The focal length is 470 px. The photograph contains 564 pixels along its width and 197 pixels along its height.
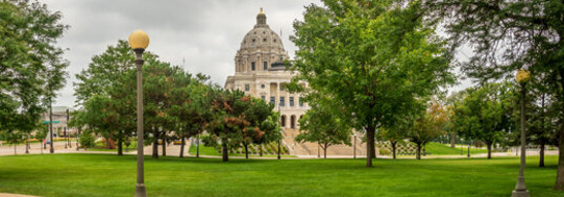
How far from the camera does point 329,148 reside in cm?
6475

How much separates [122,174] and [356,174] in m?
10.8

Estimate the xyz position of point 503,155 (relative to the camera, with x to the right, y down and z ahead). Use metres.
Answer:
(25.94, 6.76, 58.97)

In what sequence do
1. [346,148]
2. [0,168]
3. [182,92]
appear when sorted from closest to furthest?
[0,168] < [182,92] < [346,148]

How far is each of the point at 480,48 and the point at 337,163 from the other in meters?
18.0

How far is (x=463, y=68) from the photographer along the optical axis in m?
17.1

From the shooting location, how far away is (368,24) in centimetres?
2757

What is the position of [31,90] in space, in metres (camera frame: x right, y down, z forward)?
(-10.74, -0.35, 19.36)

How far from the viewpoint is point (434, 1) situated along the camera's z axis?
1676cm

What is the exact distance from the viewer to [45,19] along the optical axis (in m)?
20.7

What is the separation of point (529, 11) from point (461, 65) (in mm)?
2916

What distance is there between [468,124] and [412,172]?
92.2 ft

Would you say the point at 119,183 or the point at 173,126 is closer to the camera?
the point at 119,183

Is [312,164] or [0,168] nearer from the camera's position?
[0,168]

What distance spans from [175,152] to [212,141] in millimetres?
24221

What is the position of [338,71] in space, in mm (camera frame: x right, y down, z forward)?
(3076, -1535, 27007)

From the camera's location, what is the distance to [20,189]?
14665 mm

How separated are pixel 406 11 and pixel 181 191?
10076 mm

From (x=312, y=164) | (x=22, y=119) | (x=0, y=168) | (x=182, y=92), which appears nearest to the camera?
(x=22, y=119)

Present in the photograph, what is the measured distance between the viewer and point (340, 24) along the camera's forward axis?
29378 millimetres

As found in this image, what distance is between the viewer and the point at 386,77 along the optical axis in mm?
26258

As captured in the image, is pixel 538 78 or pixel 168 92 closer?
pixel 538 78

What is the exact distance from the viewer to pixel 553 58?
14661mm
